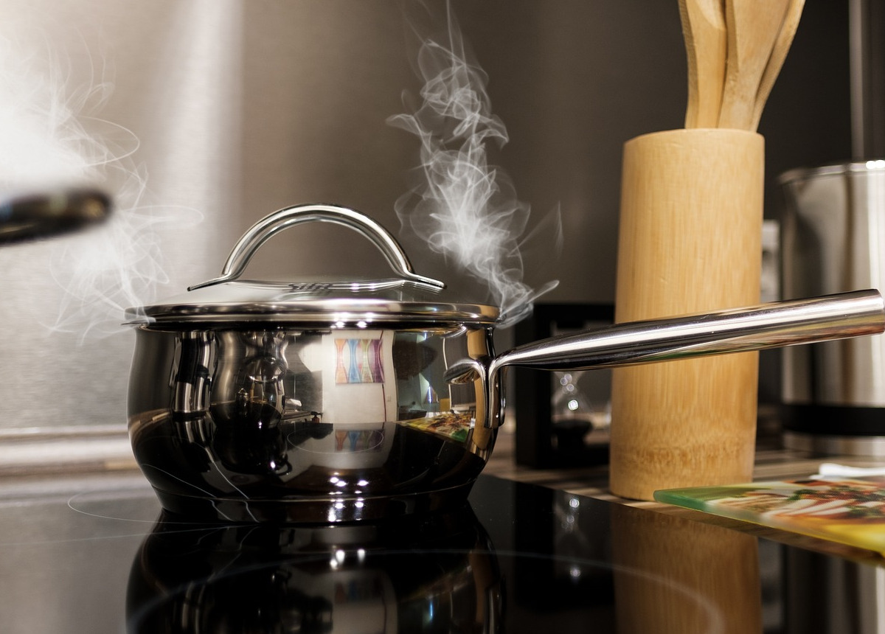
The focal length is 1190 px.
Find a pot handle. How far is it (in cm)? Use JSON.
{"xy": [318, 215], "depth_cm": 57.8}
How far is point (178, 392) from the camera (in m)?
0.528
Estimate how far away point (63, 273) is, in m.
0.730
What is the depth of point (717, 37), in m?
0.638
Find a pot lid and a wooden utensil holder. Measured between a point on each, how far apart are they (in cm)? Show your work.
Pot lid: pixel (314, 293), depth ≈ 52.5 cm
Wooden utensil holder: pixel (686, 277), depth ≈ 62.8 cm
Offset across the image ≈ 18.6 cm
Depth offset = 62.8 - 52.5 = 10.3 cm
Distance = sqrt(offset across the image^2 + depth offset^2) = sqrt(18.6^2 + 10.3^2) = 21.3 cm
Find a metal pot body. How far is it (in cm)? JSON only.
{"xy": [309, 420], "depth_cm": 51.0}
